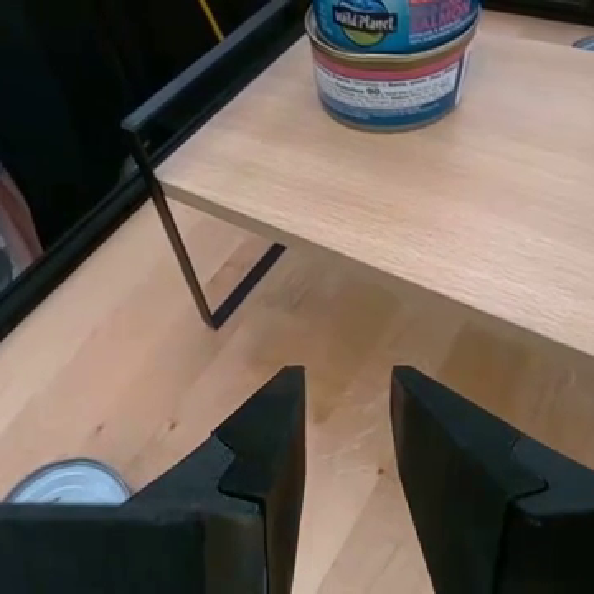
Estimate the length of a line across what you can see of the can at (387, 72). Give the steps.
Actual size ≈ 7.6 cm
Edge pixels: (316, 68), (464, 77)
Apparent size = √((464 - 316)² + (77 - 68)²) = 148 px
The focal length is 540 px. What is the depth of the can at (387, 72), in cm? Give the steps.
Depth = focal length · actual size / apparent size = 540 · 7.6 / 148 = 27.7 cm
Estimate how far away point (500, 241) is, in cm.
23.3
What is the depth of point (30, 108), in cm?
133.9
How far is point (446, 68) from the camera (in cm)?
25.9
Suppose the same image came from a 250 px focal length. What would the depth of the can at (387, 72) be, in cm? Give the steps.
Depth = focal length · actual size / apparent size = 250 · 7.6 / 148 = 12.8 cm
